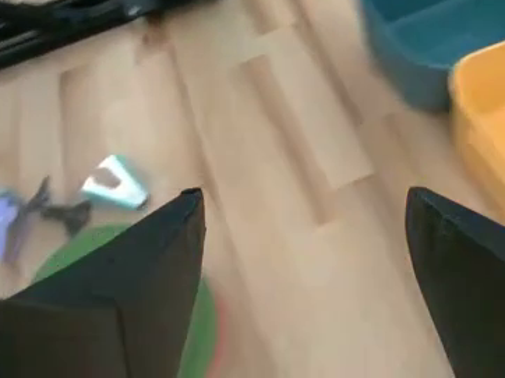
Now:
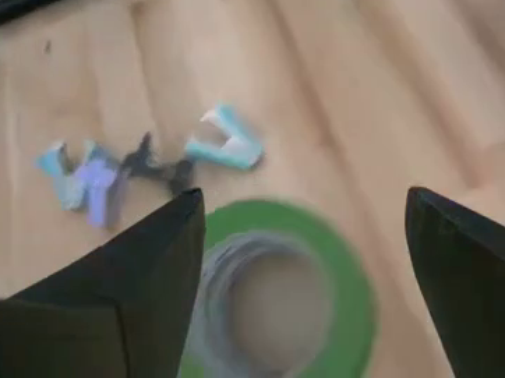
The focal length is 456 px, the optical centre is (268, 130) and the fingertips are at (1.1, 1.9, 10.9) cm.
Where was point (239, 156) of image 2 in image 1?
[128, 197]
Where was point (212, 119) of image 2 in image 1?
[108, 165]
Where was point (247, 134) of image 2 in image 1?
[136, 178]
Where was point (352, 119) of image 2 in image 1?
[228, 165]
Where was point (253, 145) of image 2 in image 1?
[140, 188]
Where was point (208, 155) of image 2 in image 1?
[102, 197]
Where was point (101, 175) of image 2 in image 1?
[2, 214]
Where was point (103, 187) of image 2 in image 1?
[4, 225]
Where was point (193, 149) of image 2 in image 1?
[88, 192]
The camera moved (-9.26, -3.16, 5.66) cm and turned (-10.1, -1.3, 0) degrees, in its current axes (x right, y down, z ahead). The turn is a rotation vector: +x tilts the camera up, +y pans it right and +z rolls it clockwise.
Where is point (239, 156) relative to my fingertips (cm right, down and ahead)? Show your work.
Match in image 1: (128, 197)
Lens distortion: small
With the camera's turn undone = (128, 197) rotated by (10.1, 1.3, 0) degrees = (141, 116)
Disparity in x = 141 − 239 = -98 px
Pixels from centre = 141 − 268 = -127 px
Depth = (focal length × move right − pixels from centre × move ahead) ÷ disparity = (456 × (-9.26) − (-127) × 5.66) ÷ (-98) = (-4222.56 − (-718.82)) ÷ (-98) = -3503.74 ÷ (-98) = 35.8 cm
Right of the camera = (x − centre x) × depth ÷ focal length = (239 − 268) × 35.8 ÷ 456 = -2.3 cm
Down from the camera = (y − centre y) × depth ÷ focal length = (156 − 130) × 35.8 ÷ 456 = 2.0 cm
From the fingertips = (right, down, depth) − fingertips = (-2.3, 2.0, 35.8) − (1.1, 1.9, 10.9) = (-3.4, 0.1, 24.9) cm
Between the fingers? no
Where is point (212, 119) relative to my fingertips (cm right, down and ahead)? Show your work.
Match in image 1: (108, 165)
Lens distortion: small
With the camera's turn undone = (108, 165) rotated by (10.1, 1.3, 0) degrees = (119, 84)
Disparity in x = 119 − 212 = -93 px
Pixels from centre = 119 − 268 = -149 px
Depth = (focal length × move right − pixels from centre × move ahead) ÷ disparity = (456 × (-9.26) − (-149) × 5.66) ÷ (-93) = (-4222.56 − (-843.34)) ÷ (-93) = -3379.22 ÷ (-93) = 36.3 cm
Right of the camera = (x − centre x) × depth ÷ focal length = (212 − 268) × 36.3 ÷ 456 = -4.5 cm
Down from the camera = (y − centre y) × depth ÷ focal length = (119 − 130) × 36.3 ÷ 456 = -0.9 cm
From the fingertips = (right, down, depth) − fingertips = (-4.5, -0.9, 36.3) − (1.1, 1.9, 10.9) = (-5.6, -2.8, 25.4) cm
Between the fingers? no
